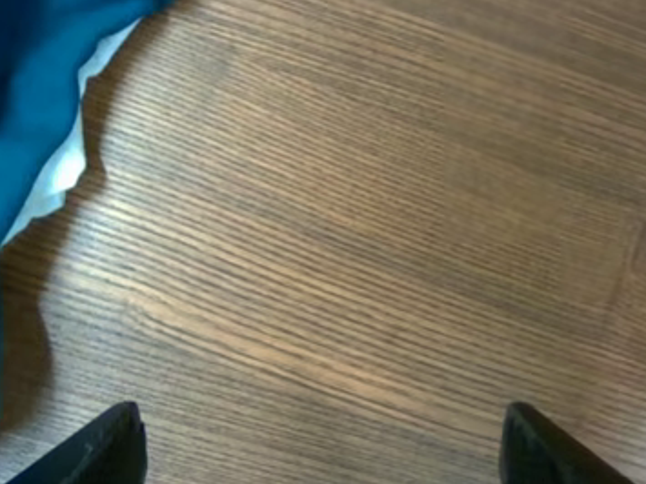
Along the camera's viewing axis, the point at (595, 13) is 0.221 meters out.
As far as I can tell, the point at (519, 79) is 0.216 meters from the camera.
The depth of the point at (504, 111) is 0.214 meters.
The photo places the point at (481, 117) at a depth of 0.213 meters.
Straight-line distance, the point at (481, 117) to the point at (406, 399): 0.104 meters.
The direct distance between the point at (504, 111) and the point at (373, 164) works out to 0.053 meters.
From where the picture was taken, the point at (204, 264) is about 0.199 meters away.
